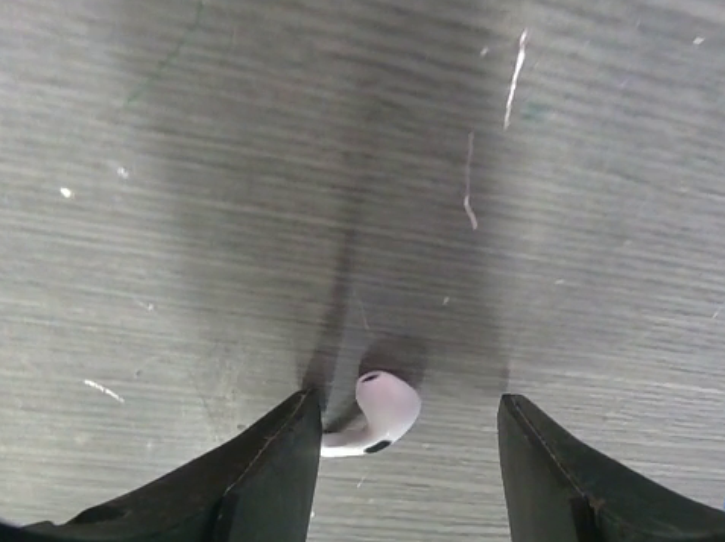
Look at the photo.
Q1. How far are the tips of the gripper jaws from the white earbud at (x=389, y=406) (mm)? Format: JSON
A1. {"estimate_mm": 6}

